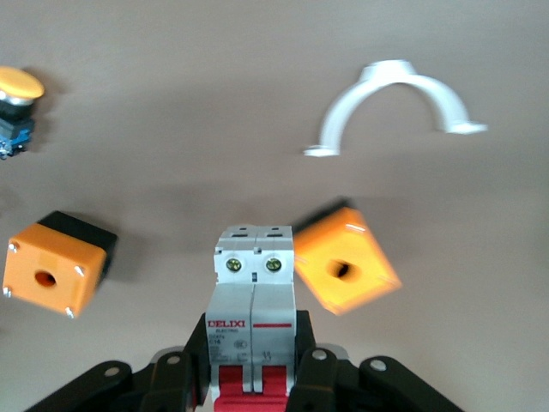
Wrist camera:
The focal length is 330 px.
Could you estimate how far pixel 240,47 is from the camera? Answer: 291 mm
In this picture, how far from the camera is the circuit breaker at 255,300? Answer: 138 mm
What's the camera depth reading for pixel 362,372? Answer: 108 mm
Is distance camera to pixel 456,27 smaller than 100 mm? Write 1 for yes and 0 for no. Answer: 0
